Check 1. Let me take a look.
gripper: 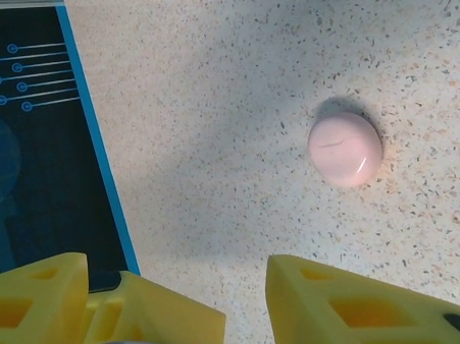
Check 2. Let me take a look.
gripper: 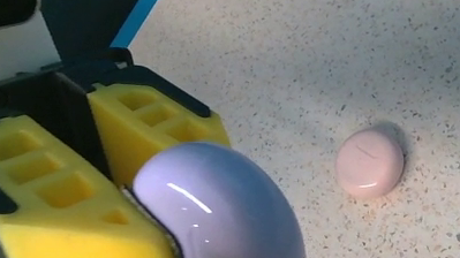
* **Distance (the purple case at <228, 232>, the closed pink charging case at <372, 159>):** 223 mm.
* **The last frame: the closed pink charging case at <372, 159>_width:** 48 mm.
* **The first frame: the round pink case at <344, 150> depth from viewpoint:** 250 mm.
